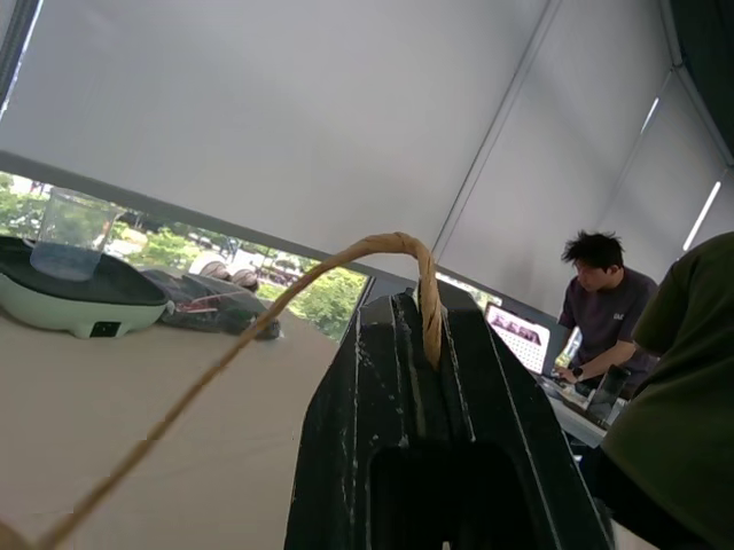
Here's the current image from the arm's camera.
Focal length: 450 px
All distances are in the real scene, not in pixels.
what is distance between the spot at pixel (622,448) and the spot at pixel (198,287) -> about 97.9 centimeters
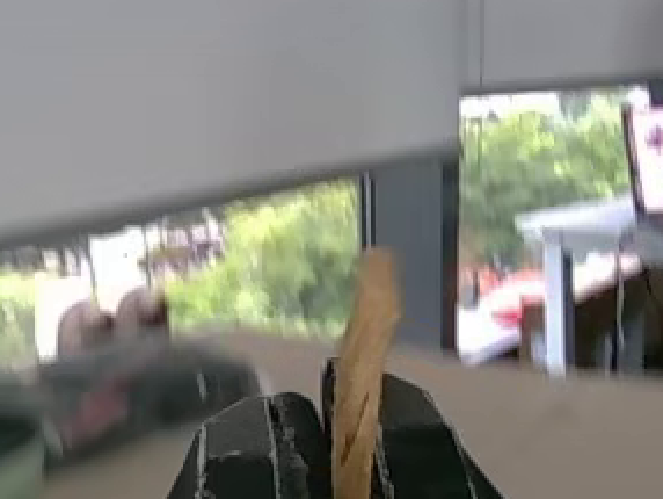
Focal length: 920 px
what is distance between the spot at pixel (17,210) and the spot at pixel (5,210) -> about 1.4 centimeters
